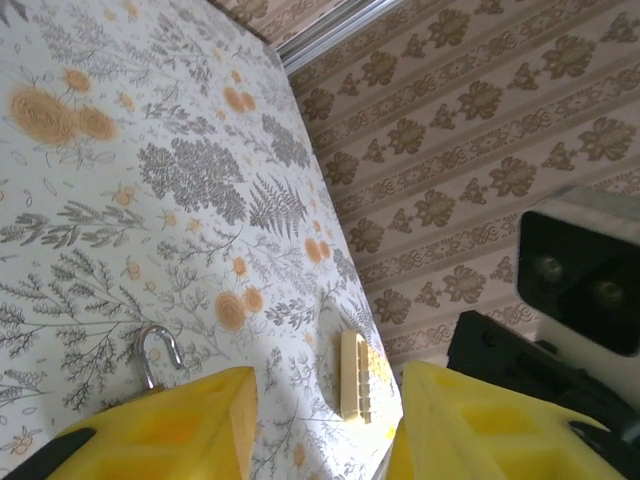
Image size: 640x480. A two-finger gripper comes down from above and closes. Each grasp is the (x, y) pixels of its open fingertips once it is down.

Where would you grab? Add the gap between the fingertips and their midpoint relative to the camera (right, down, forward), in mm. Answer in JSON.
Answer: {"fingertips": [[106, 367], [192, 333]], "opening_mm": 79, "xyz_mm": [-128, 81, 293]}

